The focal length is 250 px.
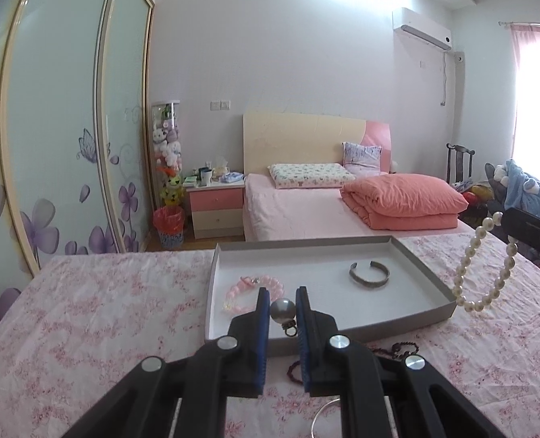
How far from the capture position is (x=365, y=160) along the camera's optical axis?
215.6 cm

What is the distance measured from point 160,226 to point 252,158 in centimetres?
96.8

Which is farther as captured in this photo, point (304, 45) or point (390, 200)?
point (304, 45)

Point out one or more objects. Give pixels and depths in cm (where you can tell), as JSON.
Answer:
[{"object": "white pearl bracelet", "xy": [481, 272]}, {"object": "grey metal cuff bangle", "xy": [368, 274]}, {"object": "pale pink beaded bracelet", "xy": [244, 294]}, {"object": "small dark clasp", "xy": [283, 309], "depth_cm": 11.2}, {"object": "pink floral bedspread", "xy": [94, 315], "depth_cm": 26.8}, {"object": "shallow grey cardboard tray", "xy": [425, 276], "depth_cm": 32.9}]

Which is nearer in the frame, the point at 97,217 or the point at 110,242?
the point at 97,217

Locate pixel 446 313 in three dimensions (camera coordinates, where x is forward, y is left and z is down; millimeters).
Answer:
(250, -234, 124)

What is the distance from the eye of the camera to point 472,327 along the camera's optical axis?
0.234 meters

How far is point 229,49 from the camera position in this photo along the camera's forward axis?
180.4cm

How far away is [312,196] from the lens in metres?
1.700

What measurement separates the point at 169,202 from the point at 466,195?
8.885ft

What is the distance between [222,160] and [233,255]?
1864 mm

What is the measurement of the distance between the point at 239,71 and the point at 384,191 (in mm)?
1612

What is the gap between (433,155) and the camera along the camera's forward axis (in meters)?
2.485

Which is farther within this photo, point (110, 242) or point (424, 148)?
point (424, 148)

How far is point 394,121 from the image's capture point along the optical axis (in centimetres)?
226.5

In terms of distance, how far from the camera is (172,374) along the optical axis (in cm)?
6.1

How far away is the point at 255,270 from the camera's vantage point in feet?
1.261

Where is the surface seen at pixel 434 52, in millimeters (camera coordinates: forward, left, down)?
(1978, -1930, -2069)
